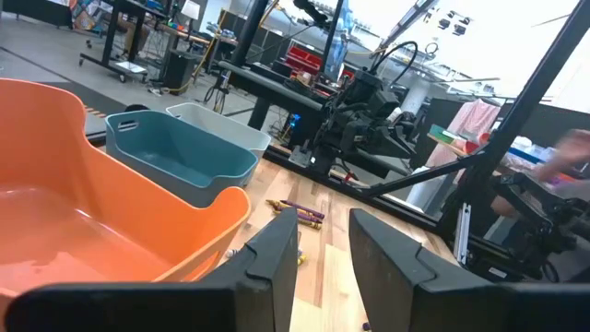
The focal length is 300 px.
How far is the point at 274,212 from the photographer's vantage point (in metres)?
0.527

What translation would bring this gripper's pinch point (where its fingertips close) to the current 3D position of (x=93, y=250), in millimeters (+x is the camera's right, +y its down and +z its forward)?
(-211, 61, 182)

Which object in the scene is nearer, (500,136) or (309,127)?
(500,136)

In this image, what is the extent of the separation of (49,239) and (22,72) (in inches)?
141.68

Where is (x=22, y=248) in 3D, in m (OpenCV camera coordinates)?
(-0.244, 0.071, 0.262)

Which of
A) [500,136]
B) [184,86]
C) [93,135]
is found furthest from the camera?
[184,86]

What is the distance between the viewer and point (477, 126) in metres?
3.948

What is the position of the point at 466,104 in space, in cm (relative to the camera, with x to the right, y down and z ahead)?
(236.4, -89.5, 413.9)

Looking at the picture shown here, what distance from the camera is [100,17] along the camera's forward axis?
4.749m

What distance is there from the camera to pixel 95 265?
27.8 cm

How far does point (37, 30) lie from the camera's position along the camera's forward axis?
4239 mm

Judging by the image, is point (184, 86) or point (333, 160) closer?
point (333, 160)

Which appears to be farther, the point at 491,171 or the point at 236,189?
the point at 491,171

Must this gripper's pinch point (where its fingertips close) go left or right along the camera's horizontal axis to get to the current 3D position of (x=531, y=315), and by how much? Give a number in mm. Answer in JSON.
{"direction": "right", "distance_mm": 18}

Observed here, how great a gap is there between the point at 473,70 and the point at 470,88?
27.0 cm

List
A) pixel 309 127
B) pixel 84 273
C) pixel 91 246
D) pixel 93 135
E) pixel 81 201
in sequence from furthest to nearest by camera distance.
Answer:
pixel 309 127 → pixel 93 135 → pixel 81 201 → pixel 91 246 → pixel 84 273

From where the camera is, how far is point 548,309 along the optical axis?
3.6 cm

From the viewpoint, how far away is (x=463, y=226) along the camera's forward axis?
0.714 meters

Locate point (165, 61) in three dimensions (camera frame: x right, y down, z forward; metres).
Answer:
(-1.837, -1.493, 4.125)

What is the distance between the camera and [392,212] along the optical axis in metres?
0.767

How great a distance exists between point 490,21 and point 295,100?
3.947 m

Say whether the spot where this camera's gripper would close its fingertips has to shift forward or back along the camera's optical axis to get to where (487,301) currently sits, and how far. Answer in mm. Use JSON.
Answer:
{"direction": "back", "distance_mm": 69}

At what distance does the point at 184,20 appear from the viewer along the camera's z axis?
4609 mm

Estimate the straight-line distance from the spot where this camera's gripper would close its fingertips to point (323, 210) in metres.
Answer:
0.513

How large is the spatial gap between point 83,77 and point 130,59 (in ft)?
3.549

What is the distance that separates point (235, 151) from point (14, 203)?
0.288 meters

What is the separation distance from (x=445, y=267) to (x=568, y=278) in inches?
37.24
